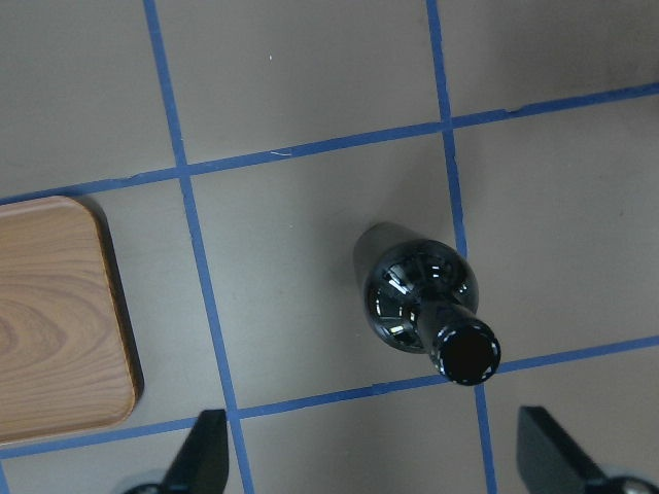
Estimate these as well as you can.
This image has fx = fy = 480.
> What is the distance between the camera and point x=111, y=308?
approx. 0.449 m
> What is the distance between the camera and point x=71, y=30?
approx. 0.415 m
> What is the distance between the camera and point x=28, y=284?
approx. 0.445 m
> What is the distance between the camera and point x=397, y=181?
approx. 0.439 m
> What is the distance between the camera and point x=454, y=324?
approx. 0.209 m
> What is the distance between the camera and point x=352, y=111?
approx. 0.429 m
